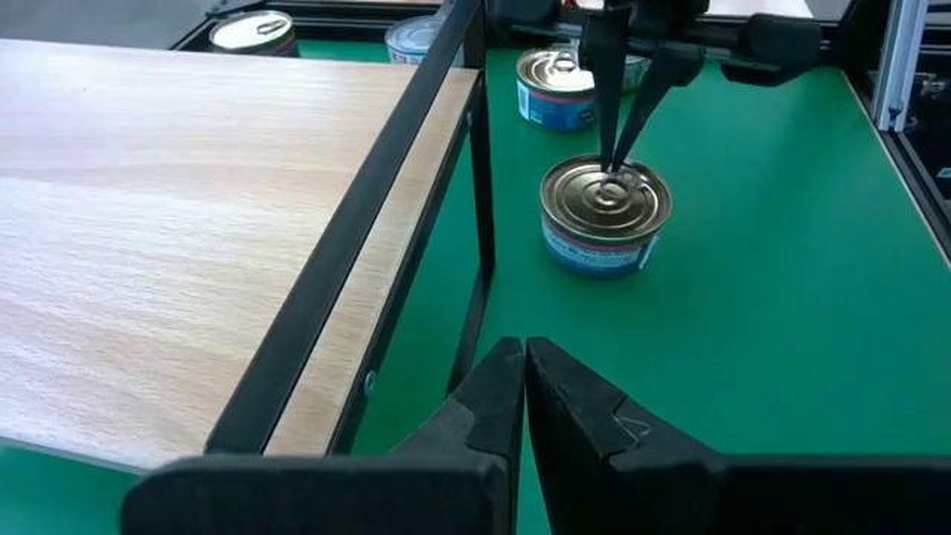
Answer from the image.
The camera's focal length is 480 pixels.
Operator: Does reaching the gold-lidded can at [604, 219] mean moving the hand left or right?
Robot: right
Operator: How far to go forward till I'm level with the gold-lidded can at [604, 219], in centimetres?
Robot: approx. 21.0 cm
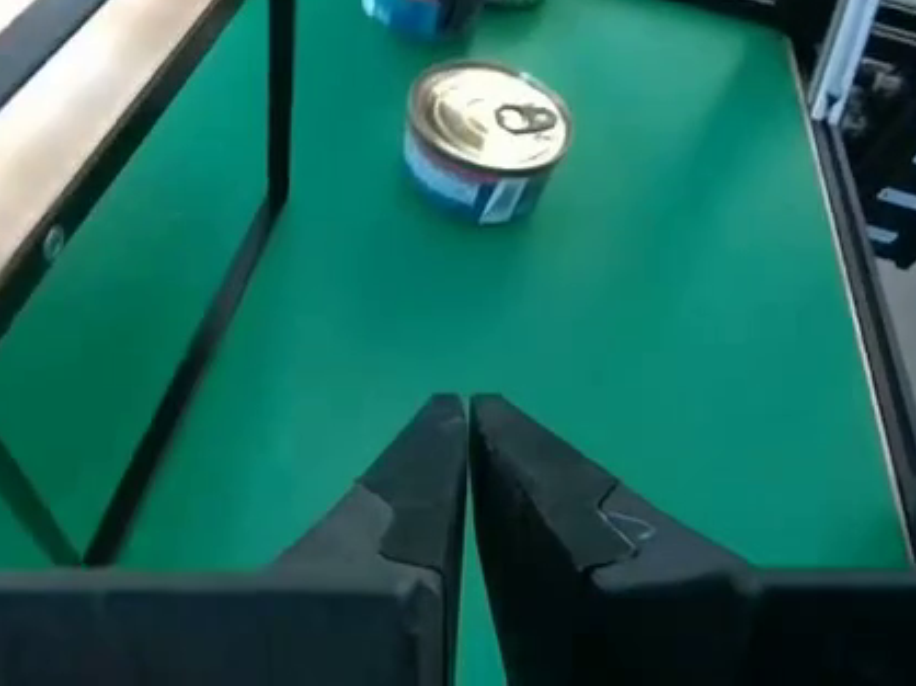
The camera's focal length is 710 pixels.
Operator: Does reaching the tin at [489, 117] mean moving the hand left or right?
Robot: right
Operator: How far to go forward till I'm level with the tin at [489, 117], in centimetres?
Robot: approx. 27.5 cm
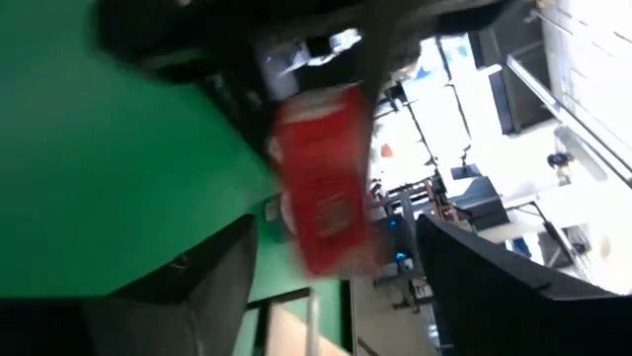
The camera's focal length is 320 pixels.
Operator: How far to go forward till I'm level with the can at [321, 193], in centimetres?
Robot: approx. 0.6 cm
